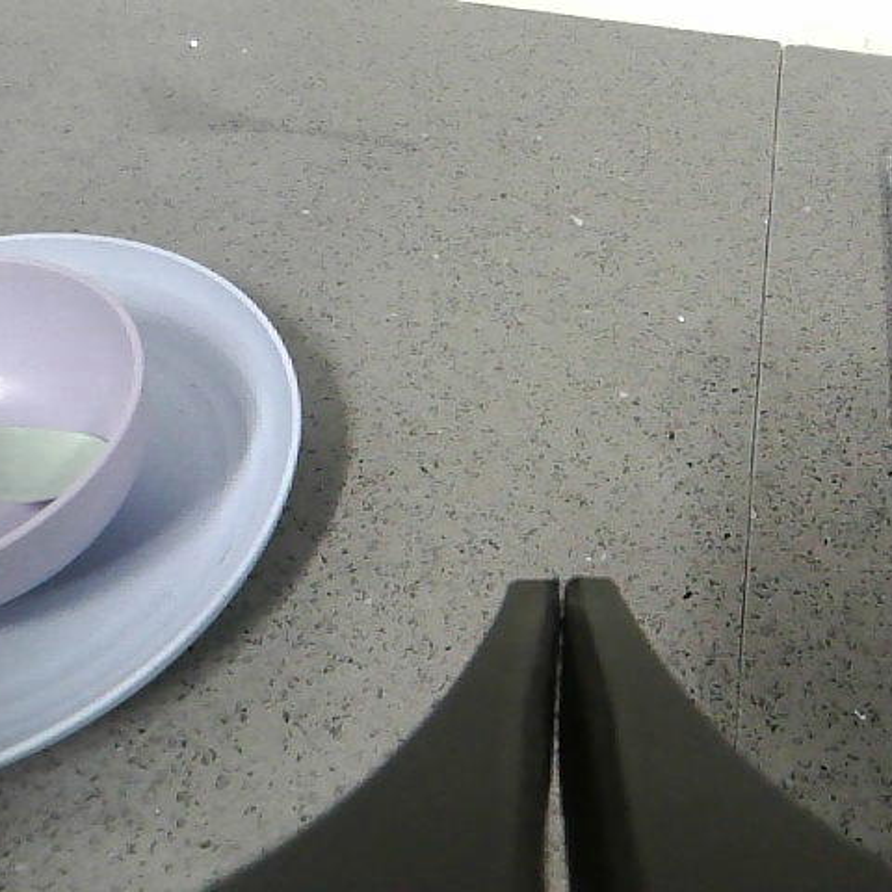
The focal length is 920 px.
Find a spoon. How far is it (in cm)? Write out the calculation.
Pixel: (17, 463)
Edges: (38, 428), (38, 500)
Apparent size = 500 - 428 = 72 px
Actual size ≈ 2.6 cm
Distance = focal length × actual size / apparent size = 920 × 2.6 / 72 = 33.2 cm
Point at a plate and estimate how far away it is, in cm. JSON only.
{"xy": [58, 655], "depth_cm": 28.6}
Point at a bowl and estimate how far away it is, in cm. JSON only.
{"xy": [54, 342], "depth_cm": 32.9}
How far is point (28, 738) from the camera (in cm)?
25.4
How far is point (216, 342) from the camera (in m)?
0.362
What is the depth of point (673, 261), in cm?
43.2
